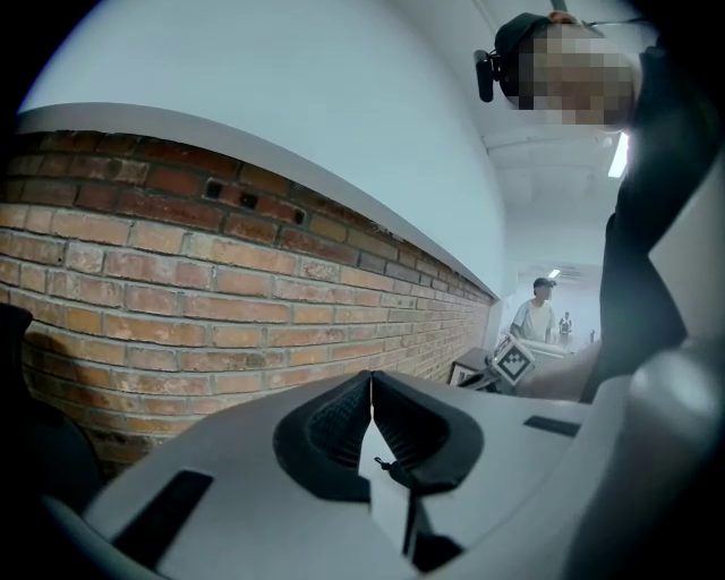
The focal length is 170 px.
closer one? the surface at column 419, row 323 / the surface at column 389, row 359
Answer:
The surface at column 389, row 359.
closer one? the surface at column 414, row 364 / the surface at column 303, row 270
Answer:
The surface at column 303, row 270.
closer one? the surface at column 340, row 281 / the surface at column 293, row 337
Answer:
The surface at column 293, row 337.
